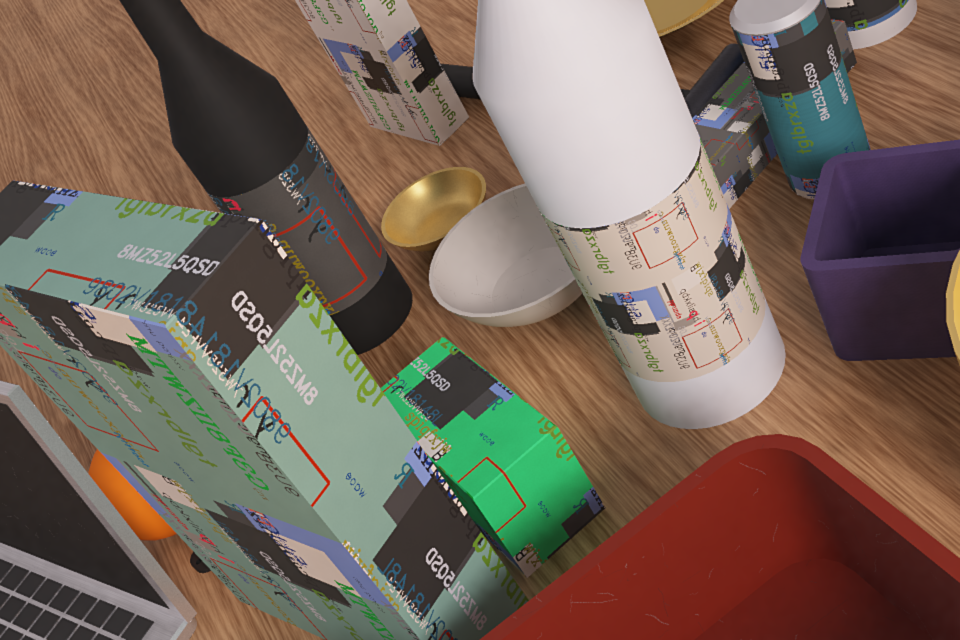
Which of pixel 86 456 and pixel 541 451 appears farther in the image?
pixel 86 456

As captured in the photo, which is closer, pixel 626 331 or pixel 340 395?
pixel 340 395

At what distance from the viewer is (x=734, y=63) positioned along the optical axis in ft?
3.078

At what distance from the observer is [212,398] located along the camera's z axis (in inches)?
21.36

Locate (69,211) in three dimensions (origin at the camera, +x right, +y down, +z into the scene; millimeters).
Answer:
(-184, -49, 609)

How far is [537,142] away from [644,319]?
12.1 cm

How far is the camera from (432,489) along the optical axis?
24.97 inches

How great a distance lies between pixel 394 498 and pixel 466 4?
0.702m

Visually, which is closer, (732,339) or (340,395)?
(340,395)

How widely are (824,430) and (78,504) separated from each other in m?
0.407

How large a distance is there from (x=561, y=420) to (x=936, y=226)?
0.238 meters

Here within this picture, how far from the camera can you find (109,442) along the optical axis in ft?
2.272

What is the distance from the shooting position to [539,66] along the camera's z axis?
603mm

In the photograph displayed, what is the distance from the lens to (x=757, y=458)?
0.611m

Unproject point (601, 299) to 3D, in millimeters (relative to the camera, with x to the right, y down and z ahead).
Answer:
(62, -11, 701)

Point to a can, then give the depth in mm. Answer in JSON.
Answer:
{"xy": [799, 85], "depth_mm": 776}

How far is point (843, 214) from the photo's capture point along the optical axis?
2.481 ft

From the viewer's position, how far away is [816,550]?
0.652 m
